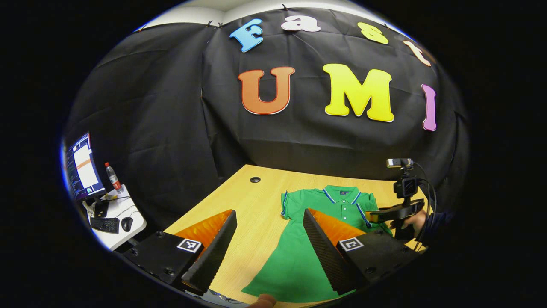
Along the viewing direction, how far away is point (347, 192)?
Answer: 498 millimetres
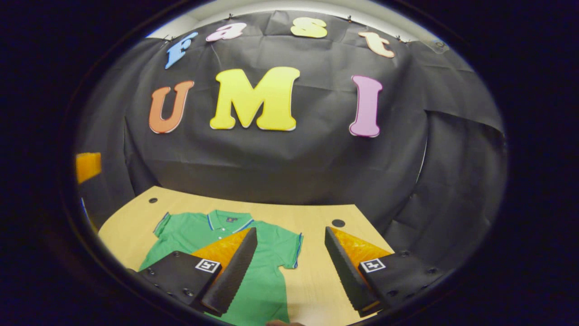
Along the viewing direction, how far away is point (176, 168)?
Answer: 536 millimetres
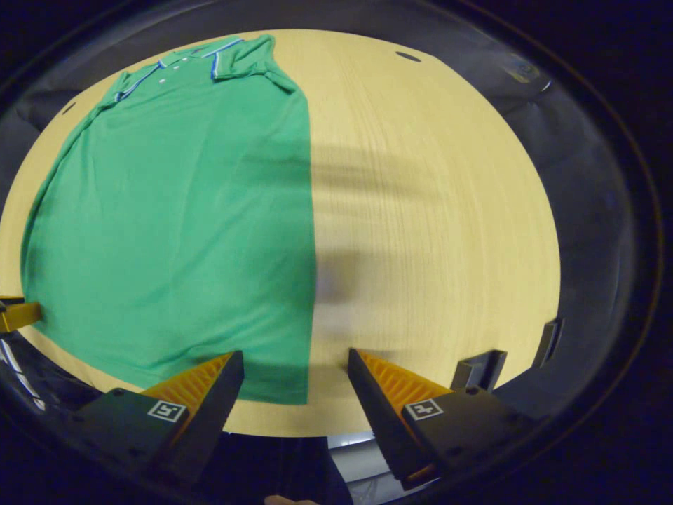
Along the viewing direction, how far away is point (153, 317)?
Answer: 108 millimetres
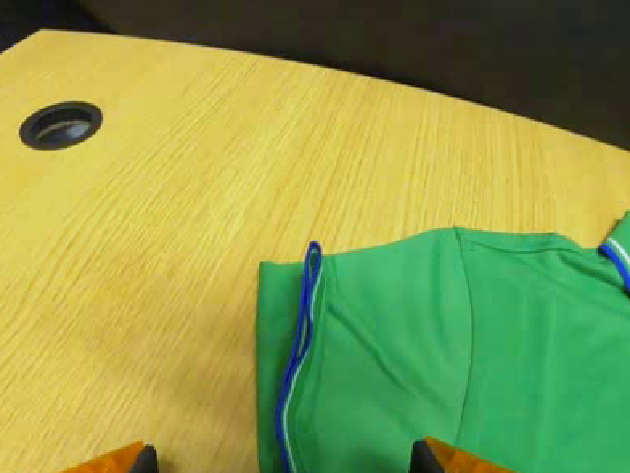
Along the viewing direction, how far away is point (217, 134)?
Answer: 291 millimetres
